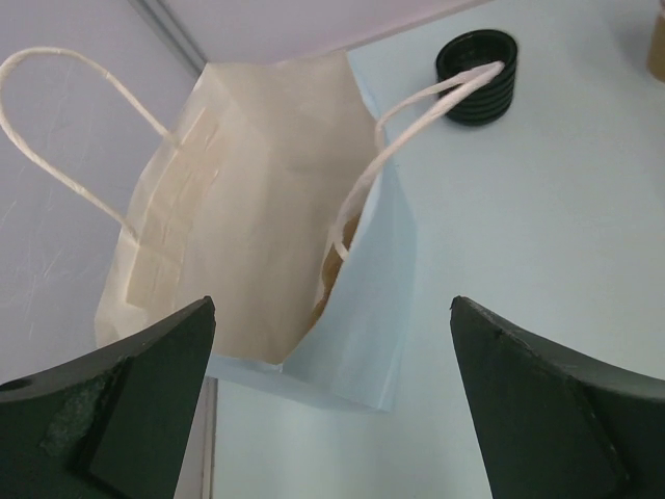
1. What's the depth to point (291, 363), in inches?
7.3 in from the camera.
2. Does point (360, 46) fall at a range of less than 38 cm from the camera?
No.
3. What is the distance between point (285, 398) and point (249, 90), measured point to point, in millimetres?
Close to 319 mm.
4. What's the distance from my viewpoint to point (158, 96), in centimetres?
56.9 cm, roughly.
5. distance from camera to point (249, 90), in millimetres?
298 mm or so.
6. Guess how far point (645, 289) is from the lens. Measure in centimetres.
It's about 37.8 cm away.
